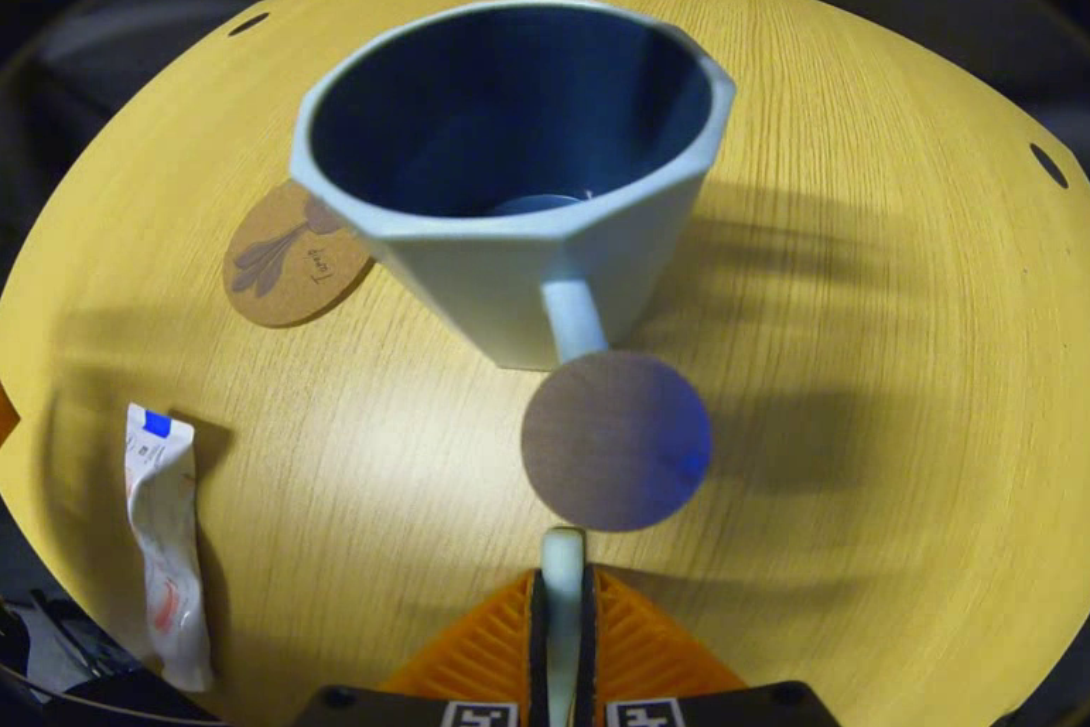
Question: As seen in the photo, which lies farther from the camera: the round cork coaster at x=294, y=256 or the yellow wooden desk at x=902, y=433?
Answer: round cork coaster

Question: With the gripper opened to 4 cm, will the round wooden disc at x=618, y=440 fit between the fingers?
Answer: yep

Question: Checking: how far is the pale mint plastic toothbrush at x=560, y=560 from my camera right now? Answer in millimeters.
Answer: 118

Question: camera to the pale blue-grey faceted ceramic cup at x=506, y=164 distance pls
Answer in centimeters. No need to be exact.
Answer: 11

